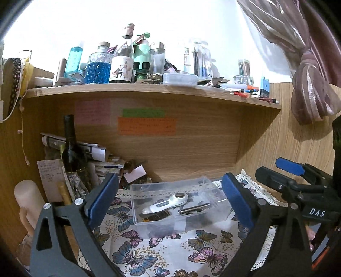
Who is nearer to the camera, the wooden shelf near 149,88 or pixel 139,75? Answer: The wooden shelf near 149,88
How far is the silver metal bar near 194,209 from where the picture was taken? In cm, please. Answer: Approximately 35.4 cm
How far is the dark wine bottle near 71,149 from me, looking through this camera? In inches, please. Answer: Approximately 9.8 in
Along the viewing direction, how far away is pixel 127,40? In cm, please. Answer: Approximately 23.5 cm
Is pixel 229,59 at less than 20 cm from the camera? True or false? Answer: False
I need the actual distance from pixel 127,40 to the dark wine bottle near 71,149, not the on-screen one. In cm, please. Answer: Approximately 29.3 cm
